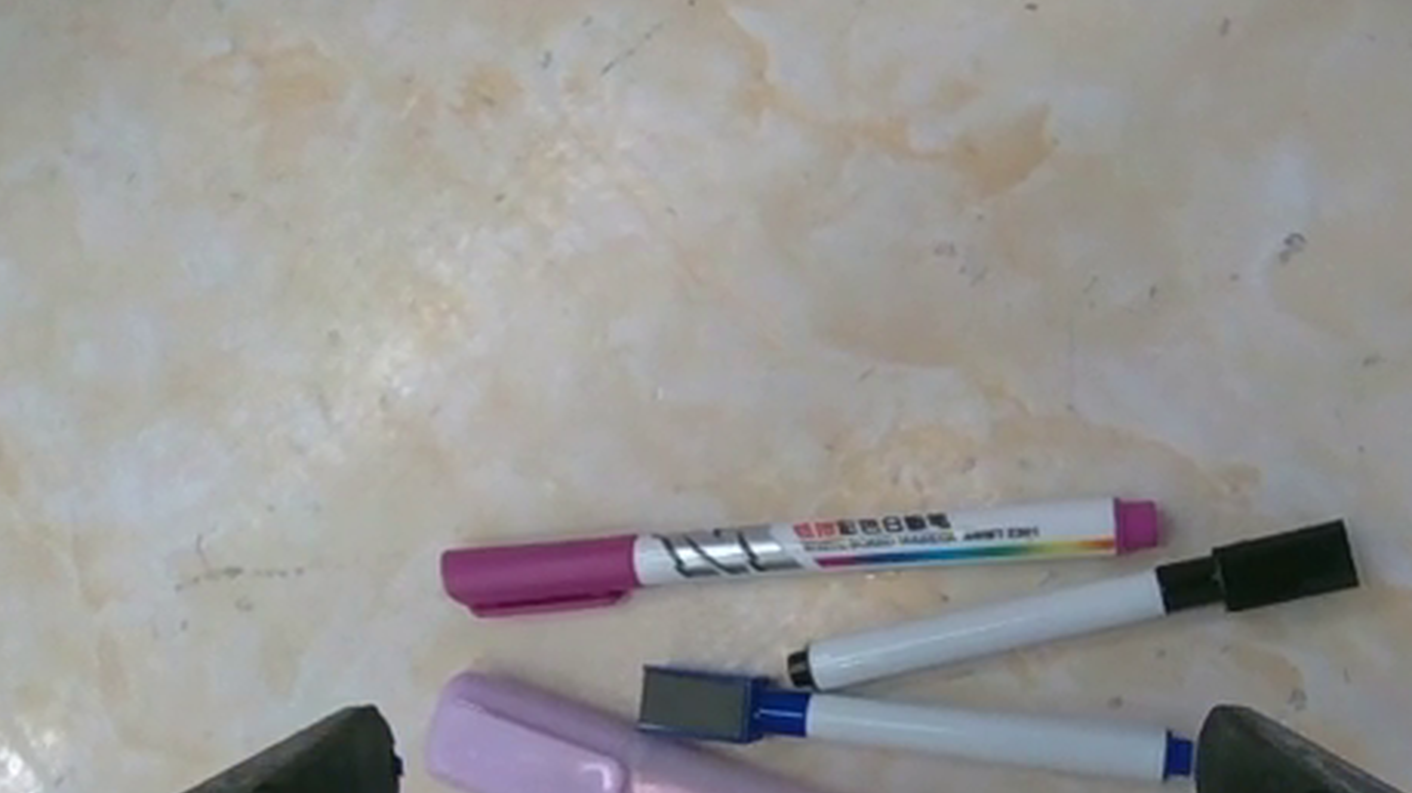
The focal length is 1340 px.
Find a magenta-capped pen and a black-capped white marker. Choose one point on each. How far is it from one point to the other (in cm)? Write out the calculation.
Magenta-capped pen: pixel (536, 576), depth ≈ 26.7 cm
Black-capped white marker: pixel (1296, 564), depth ≈ 23.4 cm
Difference across the image ≈ 14.1 cm
Depth difference = 26.7 − 23.4 = 3.3 cm
Distance = √(difference across the image² + depth difference²) = √(14.1² + 3.3²) = 14.5 cm
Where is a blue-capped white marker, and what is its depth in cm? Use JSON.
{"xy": [718, 708], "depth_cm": 25.4}
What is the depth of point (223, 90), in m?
0.300
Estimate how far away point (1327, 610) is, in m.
0.242
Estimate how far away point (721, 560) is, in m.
0.260
